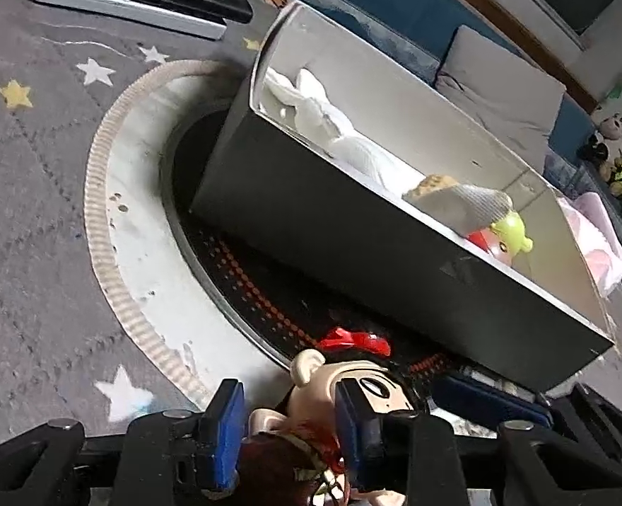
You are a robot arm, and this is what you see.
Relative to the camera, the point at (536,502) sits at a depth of 7 cm.
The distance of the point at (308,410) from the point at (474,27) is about 217 cm.
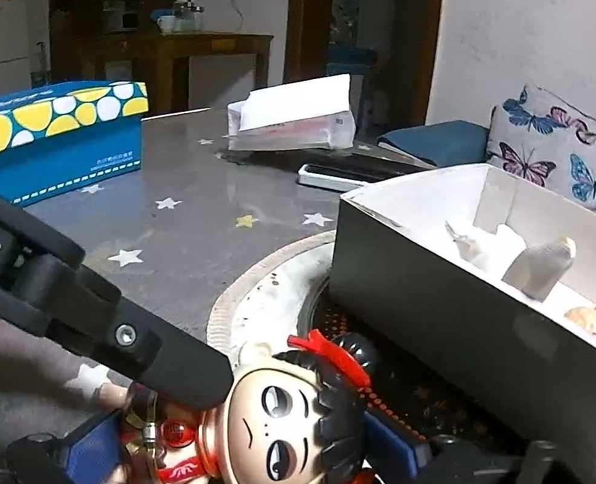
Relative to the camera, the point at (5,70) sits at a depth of 333 cm.
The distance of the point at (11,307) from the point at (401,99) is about 384 cm.
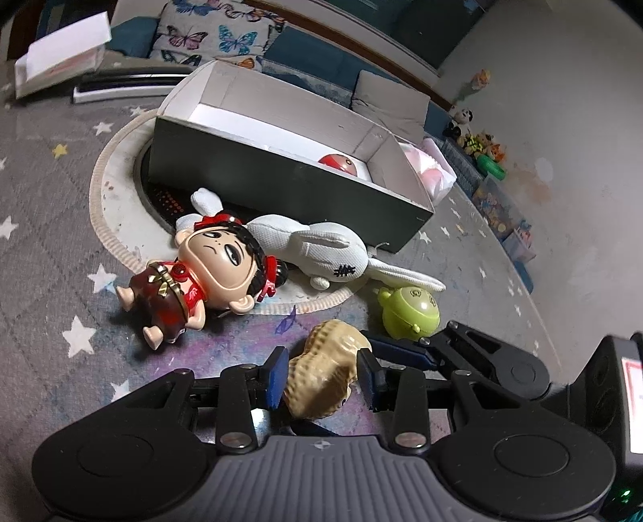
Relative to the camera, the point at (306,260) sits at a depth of 24 cm.
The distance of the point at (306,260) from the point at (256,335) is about 7 cm.
